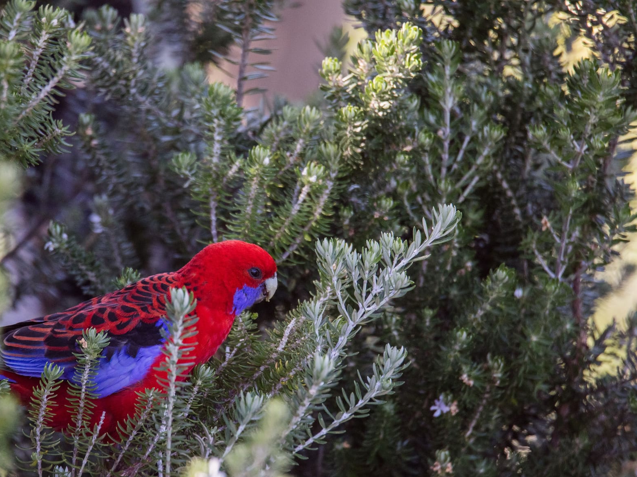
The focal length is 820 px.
the crimson rosella camera distance (millimetres)	533
